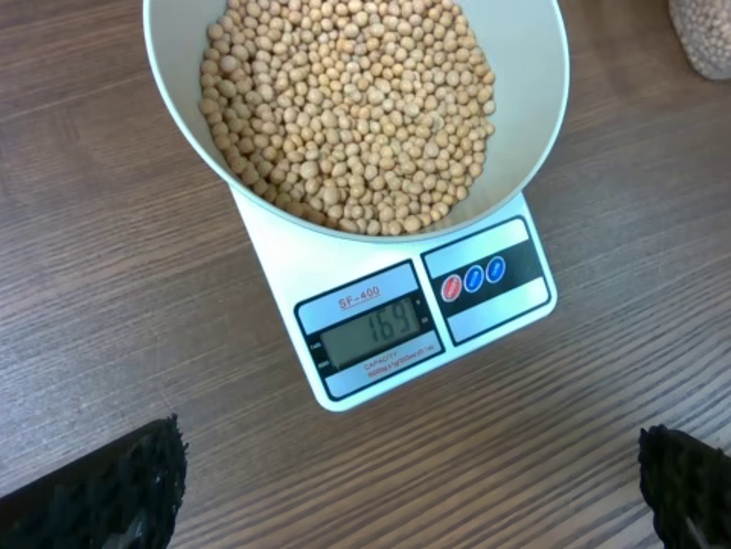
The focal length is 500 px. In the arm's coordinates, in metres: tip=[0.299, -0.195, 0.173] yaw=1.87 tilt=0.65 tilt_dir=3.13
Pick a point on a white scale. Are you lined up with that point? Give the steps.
White scale: pixel (390, 307)
Spot straight below the gripper: (349, 387)
Offset right in the picture ~ 0.020 m
Offset up in the picture ~ 0.042 m
Picture right, in the arm's axes = (cos(yaw), sin(yaw)) = (cos(1.87), sin(1.87)) = (-0.295, 0.956)
Picture up, in the arm's axes = (-sin(yaw), cos(yaw)) = (-0.956, -0.295)
Move = offset right * picture right + offset up * picture up = 0.020 * (-0.295, 0.956) + 0.042 * (-0.956, -0.295) = (-0.046, 0.007) m
Goal = tip + move = (0.299, -0.195) + (-0.046, 0.007) = (0.253, -0.188) m
Length of the move = sqrt((-0.046)**2 + 0.007**2) = 0.047 m
Lined up (within 0.02 m)? 0.047 >= 0.02, so no
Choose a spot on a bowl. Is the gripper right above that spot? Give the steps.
Bowl: pixel (520, 29)
Spot straight below the gripper: (349, 387)
Offset right in the picture ~ 0.068 m
Offset up in the picture ~ 0.169 m
Picture right, in the arm's axes = (cos(yaw), sin(yaw)) = (cos(1.87), sin(1.87)) = (-0.295, 0.956)
Picture up, in the arm's axes = (-sin(yaw), cos(yaw)) = (-0.956, -0.295)
Move = offset right * picture right + offset up * picture up = 0.068 * (-0.295, 0.956) + 0.169 * (-0.956, -0.295) = (-0.182, 0.015) m
Goal = tip + move = (0.299, -0.195) + (-0.182, 0.015) = (0.117, -0.180) m
Length of the move = sqrt((-0.182)**2 + 0.015**2) = 0.183 m
Lined up (within 0.02 m)? 0.183 >= 0.02, so no
